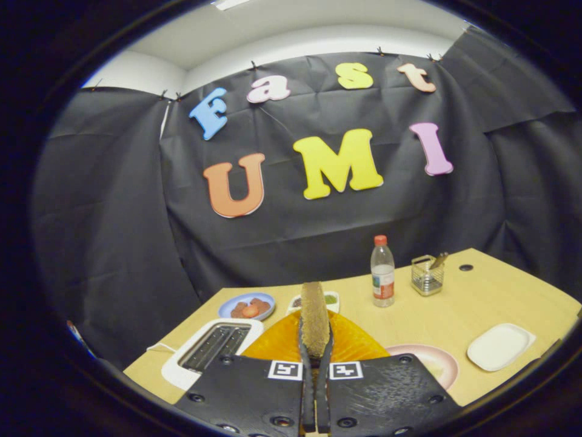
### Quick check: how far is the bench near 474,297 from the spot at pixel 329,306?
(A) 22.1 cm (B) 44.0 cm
B

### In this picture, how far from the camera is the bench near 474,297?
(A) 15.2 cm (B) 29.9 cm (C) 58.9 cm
B

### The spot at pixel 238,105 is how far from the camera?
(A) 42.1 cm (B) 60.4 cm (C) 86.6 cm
C

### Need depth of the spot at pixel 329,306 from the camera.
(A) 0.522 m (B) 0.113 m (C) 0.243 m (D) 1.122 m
A

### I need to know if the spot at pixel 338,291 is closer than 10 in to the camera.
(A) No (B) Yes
A

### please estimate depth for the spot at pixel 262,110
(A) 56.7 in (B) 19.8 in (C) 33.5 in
C

